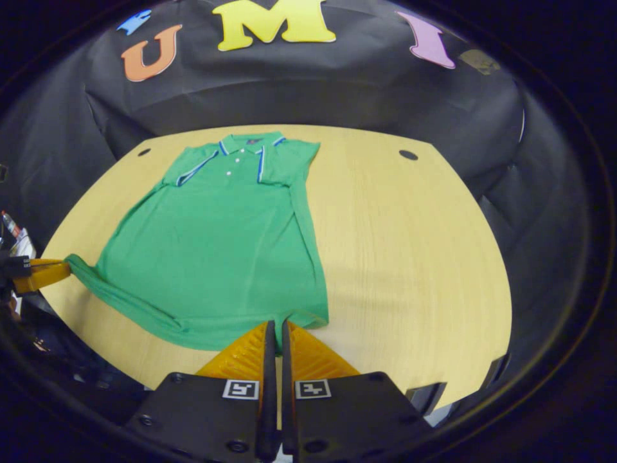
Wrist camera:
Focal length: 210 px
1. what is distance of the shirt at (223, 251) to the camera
Approx. 26.6 cm.
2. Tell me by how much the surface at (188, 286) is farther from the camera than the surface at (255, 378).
Approx. 15.9 cm.
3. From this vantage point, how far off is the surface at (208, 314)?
Approx. 20.6 cm.
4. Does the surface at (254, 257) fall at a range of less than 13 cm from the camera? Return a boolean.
False
